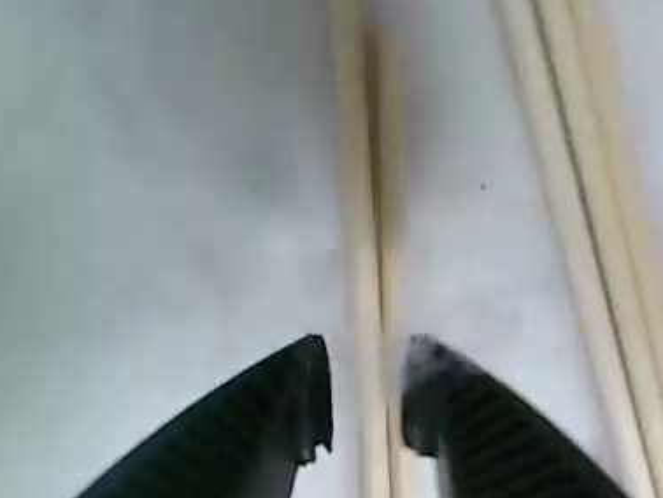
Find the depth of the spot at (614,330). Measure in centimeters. 16.9 cm
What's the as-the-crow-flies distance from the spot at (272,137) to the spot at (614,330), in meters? 0.084 m
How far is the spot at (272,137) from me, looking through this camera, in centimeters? 15.8 cm
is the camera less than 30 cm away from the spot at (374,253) Yes
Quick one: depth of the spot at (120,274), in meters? 0.161 m
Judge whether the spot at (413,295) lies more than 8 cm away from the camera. Yes
